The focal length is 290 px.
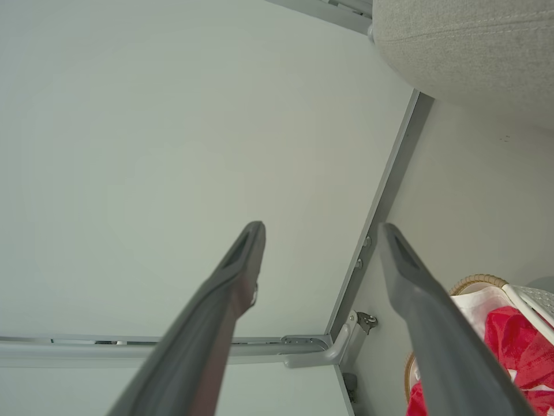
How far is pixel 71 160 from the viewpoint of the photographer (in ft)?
2.199

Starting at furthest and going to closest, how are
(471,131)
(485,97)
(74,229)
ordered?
(74,229)
(471,131)
(485,97)

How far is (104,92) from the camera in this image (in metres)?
0.622

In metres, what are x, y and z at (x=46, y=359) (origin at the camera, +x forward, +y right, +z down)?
(0.787, -0.601, 0.395)

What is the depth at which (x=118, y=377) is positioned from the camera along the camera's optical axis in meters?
0.782

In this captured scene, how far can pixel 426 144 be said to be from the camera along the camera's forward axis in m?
0.699

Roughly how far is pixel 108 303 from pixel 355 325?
0.717 metres

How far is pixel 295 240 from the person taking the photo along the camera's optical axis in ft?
2.726

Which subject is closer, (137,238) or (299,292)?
(137,238)

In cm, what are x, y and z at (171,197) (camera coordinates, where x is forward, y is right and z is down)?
(73.8, -25.8, -2.5)

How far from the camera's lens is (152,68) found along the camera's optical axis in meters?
0.612

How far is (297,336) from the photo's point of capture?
1.011 metres

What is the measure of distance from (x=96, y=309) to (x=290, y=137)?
0.741 meters

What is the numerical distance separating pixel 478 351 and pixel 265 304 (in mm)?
921

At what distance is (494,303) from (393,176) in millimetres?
518

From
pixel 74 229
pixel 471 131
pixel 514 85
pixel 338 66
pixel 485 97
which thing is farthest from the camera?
pixel 74 229

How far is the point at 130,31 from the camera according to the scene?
58.0cm

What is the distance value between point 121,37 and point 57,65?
0.447 ft

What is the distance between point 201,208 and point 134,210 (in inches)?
6.19

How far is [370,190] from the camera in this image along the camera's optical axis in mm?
779

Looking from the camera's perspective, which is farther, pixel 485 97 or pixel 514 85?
pixel 485 97

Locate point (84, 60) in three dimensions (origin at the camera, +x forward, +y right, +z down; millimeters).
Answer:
(592, -379, -292)

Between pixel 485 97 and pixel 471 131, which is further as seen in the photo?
pixel 471 131
